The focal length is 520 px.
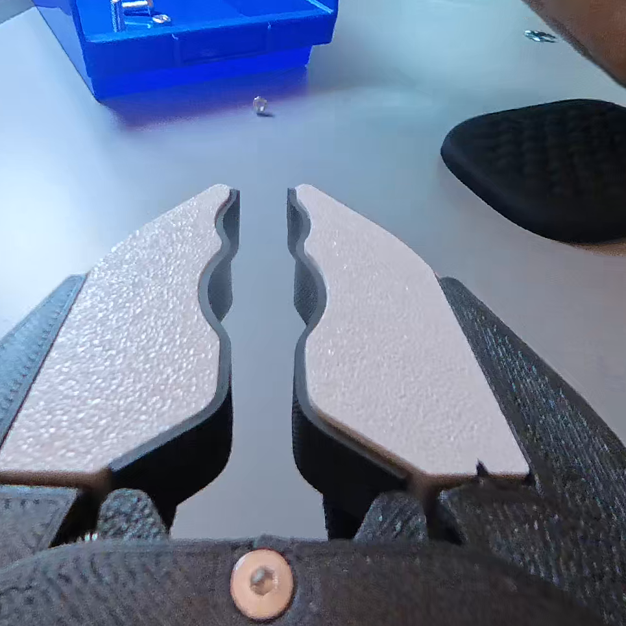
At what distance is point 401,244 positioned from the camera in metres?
0.105

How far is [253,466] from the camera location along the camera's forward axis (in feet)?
0.663

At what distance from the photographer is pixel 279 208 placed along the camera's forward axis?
301 millimetres

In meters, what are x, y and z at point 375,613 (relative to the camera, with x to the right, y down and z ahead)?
(0.005, 0.026, 0.054)

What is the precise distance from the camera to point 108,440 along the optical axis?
2.69 inches

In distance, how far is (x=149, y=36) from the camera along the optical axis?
1.051 ft

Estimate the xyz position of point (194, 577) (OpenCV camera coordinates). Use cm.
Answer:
(-1.2, 2.4, 5.4)

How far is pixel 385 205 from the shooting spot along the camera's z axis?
31.7cm

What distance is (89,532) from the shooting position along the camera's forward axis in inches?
2.58

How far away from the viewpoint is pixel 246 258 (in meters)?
0.269

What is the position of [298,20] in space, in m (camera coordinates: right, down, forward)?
(-0.012, -0.230, 0.375)

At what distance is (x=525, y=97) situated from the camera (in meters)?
0.446
